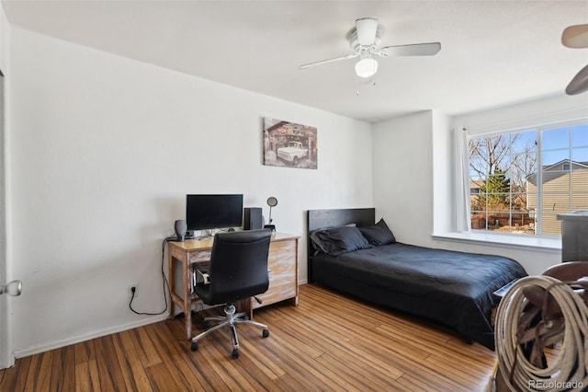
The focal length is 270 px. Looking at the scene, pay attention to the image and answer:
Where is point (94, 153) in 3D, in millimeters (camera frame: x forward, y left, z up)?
(2355, 1743, 373)

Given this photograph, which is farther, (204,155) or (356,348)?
(204,155)

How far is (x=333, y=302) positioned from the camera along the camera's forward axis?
317cm

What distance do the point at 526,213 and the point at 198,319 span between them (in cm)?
436

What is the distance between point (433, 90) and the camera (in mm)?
3209

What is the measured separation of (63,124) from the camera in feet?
7.31

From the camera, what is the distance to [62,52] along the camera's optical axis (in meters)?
2.23

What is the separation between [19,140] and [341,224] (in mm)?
3638

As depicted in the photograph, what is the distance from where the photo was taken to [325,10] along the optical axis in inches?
71.8

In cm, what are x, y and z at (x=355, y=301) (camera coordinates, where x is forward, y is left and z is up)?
(321, -73, -125)

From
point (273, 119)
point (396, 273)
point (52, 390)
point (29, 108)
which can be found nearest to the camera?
point (52, 390)

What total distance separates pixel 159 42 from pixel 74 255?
1.92m

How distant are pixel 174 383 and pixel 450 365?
1.94 m

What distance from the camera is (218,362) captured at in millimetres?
2016

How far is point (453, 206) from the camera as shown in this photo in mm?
4262

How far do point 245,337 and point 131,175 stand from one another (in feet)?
5.94

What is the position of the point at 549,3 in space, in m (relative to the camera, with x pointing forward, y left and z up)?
(1.75, -1.66, 1.25)

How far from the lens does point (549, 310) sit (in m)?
0.70

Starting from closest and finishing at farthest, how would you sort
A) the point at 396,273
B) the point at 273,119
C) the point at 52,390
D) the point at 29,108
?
the point at 52,390
the point at 29,108
the point at 396,273
the point at 273,119

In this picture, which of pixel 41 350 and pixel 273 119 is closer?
pixel 41 350

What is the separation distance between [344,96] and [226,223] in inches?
84.1

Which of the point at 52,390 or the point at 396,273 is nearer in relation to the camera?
the point at 52,390

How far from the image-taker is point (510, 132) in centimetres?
376
